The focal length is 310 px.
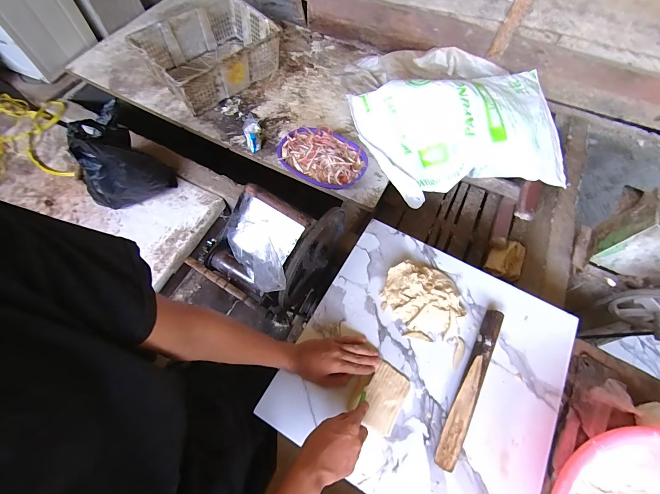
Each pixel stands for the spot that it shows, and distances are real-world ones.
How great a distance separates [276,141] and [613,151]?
1.447 metres

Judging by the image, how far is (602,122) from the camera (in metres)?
1.297

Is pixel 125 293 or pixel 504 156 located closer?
pixel 125 293

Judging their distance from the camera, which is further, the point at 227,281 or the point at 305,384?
the point at 227,281

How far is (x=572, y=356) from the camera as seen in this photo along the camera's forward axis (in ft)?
2.053

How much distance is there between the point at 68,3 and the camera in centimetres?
107.1

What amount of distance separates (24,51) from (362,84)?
3.929ft

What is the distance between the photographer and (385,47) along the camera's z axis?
1.411m

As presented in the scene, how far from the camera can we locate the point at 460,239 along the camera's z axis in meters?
1.175

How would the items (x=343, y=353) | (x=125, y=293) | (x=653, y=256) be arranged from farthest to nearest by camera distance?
(x=653, y=256)
(x=343, y=353)
(x=125, y=293)

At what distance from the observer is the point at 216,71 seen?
3.493 ft

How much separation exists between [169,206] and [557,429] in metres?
1.161

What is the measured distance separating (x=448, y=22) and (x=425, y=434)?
1488 millimetres

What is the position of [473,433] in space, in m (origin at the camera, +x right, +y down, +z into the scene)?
(0.264, 0.343, 0.561)

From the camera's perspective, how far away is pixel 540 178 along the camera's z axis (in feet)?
3.324

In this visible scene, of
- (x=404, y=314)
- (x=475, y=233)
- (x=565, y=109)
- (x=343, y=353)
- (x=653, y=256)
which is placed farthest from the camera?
(x=565, y=109)

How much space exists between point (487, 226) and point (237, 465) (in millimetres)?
1122

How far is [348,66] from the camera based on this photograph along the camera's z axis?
129.0 centimetres

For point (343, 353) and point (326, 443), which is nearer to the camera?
point (326, 443)

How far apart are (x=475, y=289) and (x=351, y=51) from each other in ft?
3.958

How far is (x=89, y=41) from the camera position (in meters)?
1.207

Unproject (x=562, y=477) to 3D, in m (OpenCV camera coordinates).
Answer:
(0.343, 0.339, 0.451)

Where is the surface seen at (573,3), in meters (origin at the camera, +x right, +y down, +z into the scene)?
(0.848, -0.850, 1.068)
